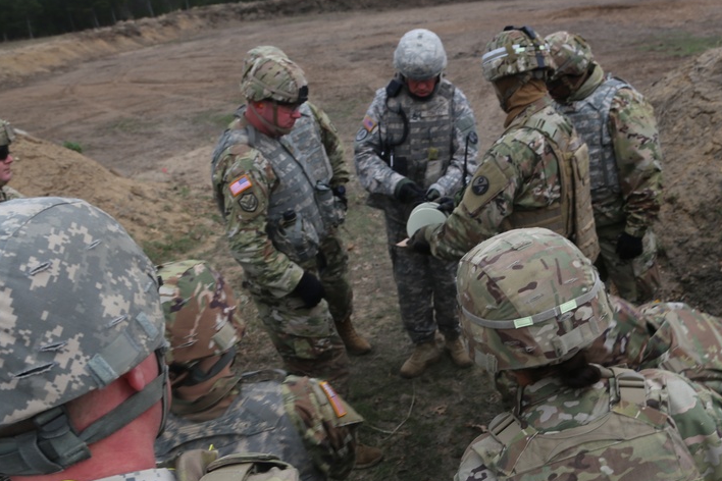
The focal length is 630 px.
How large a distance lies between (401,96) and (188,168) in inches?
278

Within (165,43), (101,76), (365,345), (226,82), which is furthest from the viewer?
(165,43)

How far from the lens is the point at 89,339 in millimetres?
1161

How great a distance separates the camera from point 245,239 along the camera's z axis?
3.88 meters

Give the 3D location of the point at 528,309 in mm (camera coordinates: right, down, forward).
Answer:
(459, 188, 1686)

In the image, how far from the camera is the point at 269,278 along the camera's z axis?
13.0 ft

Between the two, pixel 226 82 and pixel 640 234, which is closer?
pixel 640 234

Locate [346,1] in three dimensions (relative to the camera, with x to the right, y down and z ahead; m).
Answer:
(-0.72, -12.59, 33.88)

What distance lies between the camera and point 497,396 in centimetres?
441

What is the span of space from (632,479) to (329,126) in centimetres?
378

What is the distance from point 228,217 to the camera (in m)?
3.94

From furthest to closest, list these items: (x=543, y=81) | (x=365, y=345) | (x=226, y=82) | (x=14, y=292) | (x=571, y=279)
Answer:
(x=226, y=82) → (x=365, y=345) → (x=543, y=81) → (x=571, y=279) → (x=14, y=292)

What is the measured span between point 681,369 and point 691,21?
1795cm

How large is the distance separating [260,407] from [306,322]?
1857 mm

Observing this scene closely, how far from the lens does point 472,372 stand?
4.79 meters

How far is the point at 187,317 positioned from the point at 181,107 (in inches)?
611

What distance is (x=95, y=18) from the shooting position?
41.0m

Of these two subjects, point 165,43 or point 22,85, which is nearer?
point 22,85

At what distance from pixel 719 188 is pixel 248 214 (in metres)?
4.32

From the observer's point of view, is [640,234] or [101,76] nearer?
[640,234]

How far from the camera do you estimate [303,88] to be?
12.8ft

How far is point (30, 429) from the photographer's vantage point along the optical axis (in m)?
1.15

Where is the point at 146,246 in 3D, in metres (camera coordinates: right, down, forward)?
(-2.61, 0.08, 7.93)
